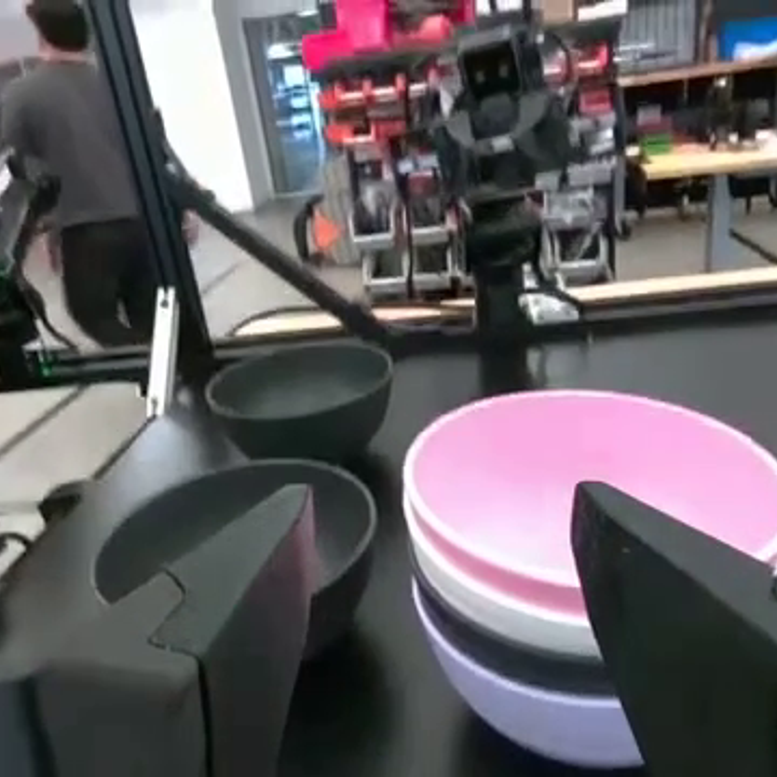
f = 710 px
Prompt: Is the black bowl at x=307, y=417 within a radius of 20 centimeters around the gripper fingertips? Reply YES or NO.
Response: NO

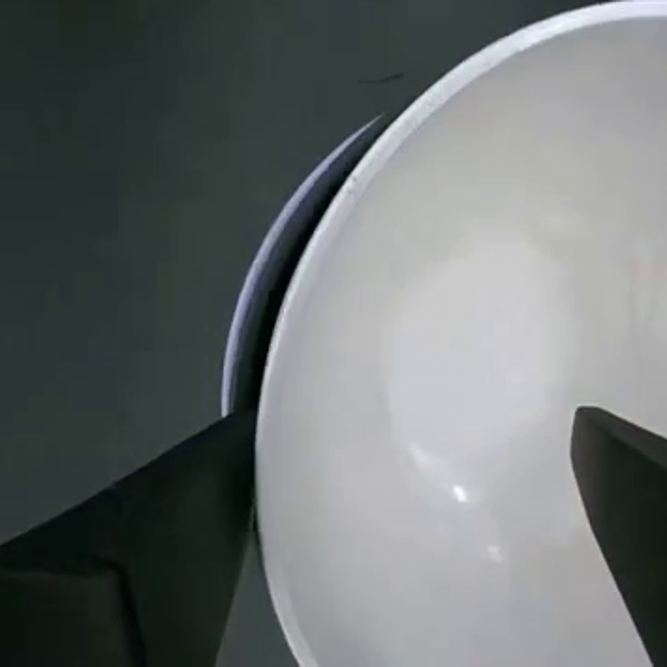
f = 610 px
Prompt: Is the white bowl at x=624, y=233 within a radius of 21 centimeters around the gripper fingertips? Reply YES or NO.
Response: YES

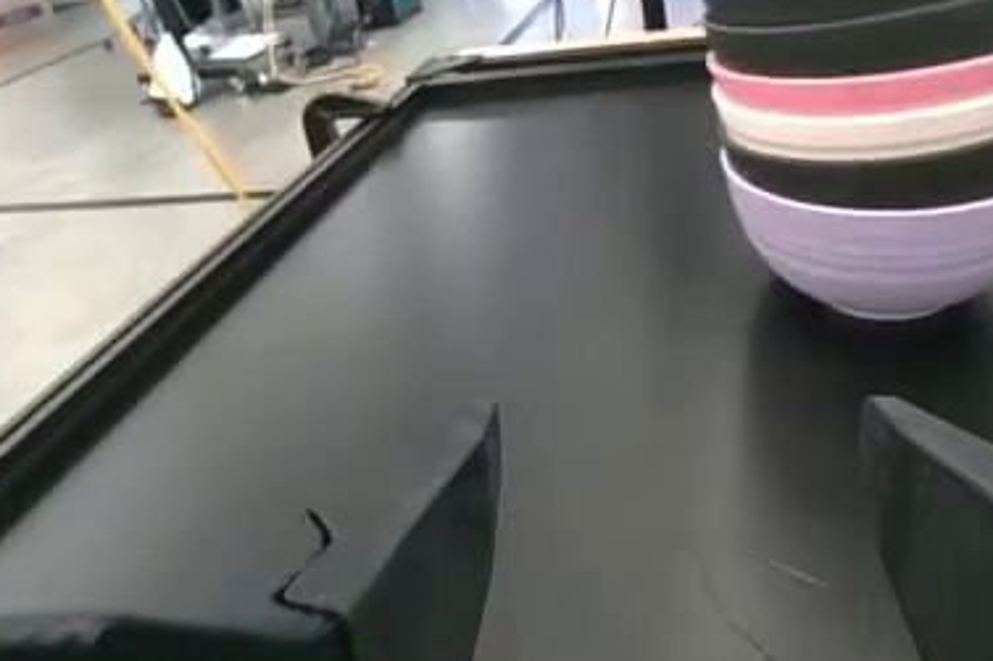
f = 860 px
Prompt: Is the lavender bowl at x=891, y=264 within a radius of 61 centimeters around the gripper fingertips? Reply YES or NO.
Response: YES

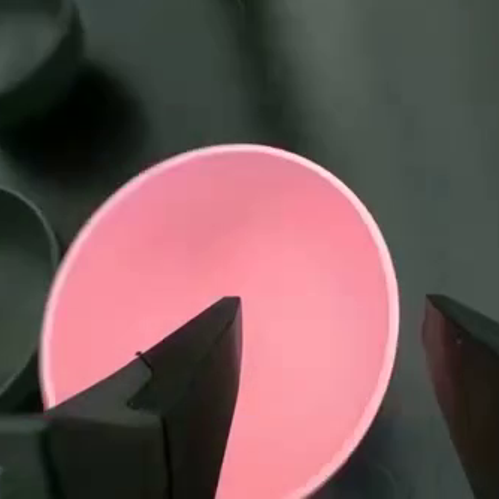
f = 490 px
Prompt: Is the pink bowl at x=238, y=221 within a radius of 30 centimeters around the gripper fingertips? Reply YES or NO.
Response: YES

